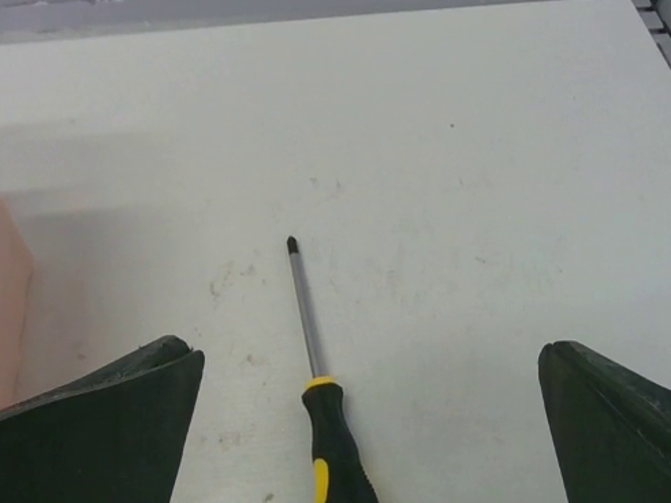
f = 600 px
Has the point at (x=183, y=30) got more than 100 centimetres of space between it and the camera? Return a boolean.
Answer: false
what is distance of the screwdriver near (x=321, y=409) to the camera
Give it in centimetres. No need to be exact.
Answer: 29
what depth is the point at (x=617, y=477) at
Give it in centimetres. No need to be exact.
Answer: 10
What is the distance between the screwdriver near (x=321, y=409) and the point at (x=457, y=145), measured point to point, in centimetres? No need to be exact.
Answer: 21
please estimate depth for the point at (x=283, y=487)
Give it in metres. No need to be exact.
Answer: 0.28
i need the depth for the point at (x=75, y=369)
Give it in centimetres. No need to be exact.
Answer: 33
